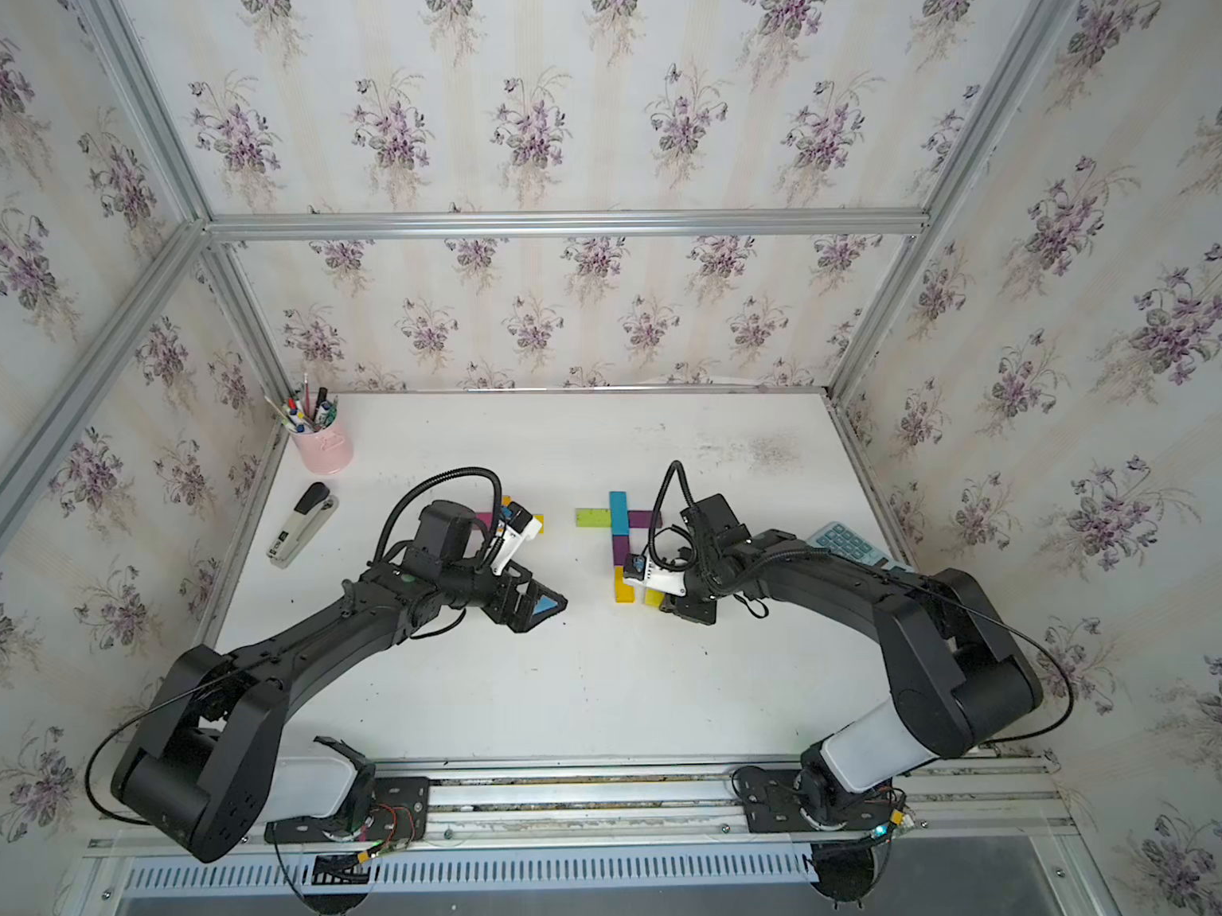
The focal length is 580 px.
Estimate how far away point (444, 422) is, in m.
1.205
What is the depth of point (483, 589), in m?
0.737
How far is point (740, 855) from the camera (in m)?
0.721
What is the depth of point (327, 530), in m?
1.031
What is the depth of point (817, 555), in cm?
61.5
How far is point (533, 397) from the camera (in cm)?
125.5
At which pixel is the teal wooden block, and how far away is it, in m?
(618, 501), 1.057 m
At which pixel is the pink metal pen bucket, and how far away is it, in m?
(329, 450), 1.047 m
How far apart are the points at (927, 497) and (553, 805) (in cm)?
81.9
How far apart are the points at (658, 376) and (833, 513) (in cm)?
45.1
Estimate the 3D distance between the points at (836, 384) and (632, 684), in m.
0.805
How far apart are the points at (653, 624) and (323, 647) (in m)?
0.551
